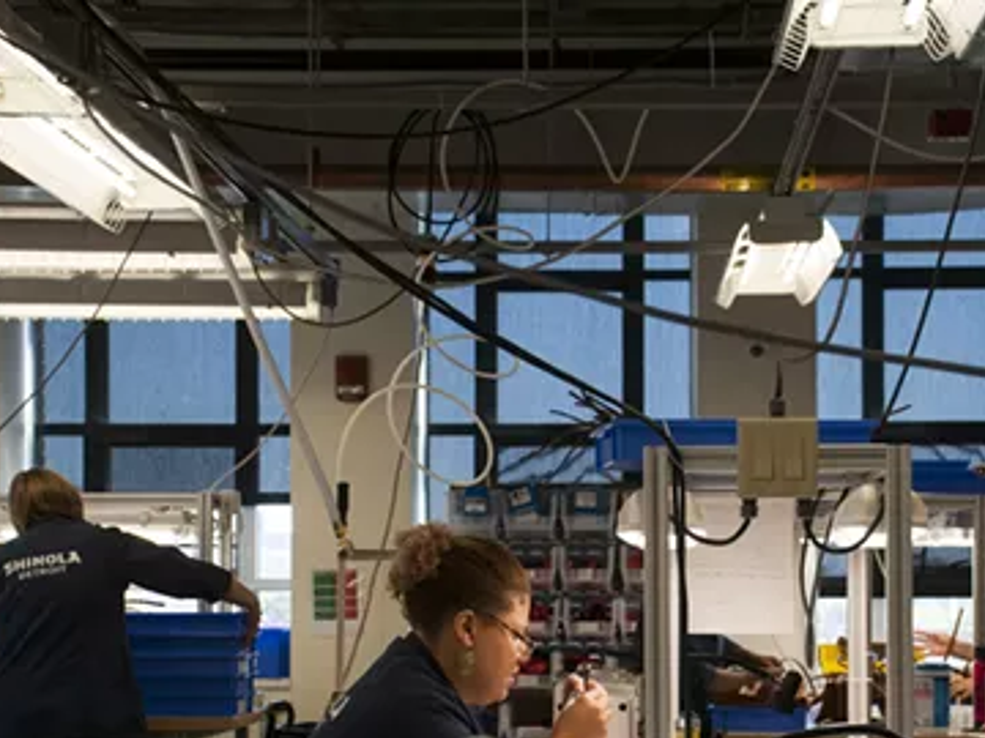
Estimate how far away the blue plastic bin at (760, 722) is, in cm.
416.8
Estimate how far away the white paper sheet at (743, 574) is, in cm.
273.0
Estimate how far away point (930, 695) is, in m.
4.12
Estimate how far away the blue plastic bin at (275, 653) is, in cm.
643.0
